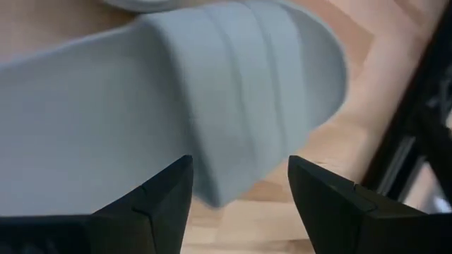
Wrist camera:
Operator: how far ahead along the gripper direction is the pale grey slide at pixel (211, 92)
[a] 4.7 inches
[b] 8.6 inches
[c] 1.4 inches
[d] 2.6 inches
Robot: c
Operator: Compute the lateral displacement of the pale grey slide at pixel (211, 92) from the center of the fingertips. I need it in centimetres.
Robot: 1.9 centimetres left
